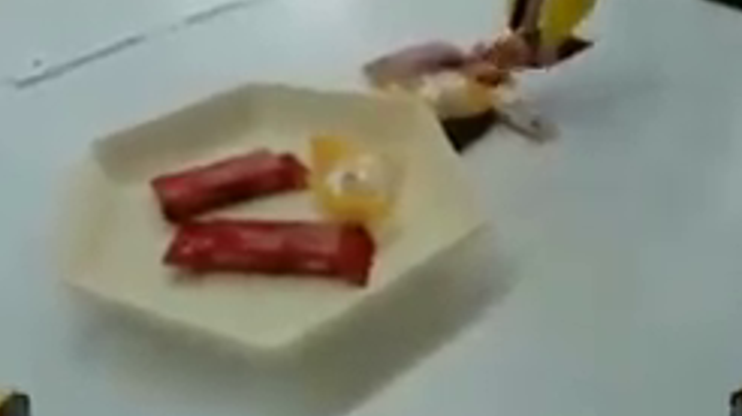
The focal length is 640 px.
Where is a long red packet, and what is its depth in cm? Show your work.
Position in the image: (209, 245)
Endpoints: (174, 241), (373, 256)
Apparent span = √((373 - 174)² + (256 - 241)²) = 200 px
True span ≈ 9.4 cm
Distance from the camera = focal length × true span / apparent span = 640 × 9.4 / 200 = 30.1 cm
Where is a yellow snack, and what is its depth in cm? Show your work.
Position in the image: (357, 179)
Endpoints: (312, 180), (399, 180)
Apparent span = 399 - 312 = 87 px
True span ≈ 4.5 cm
Distance from the camera = focal length × true span / apparent span = 640 × 4.5 / 87 = 33.1 cm
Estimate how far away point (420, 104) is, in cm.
36.9
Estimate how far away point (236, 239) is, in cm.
28.9
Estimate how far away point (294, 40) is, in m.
0.56
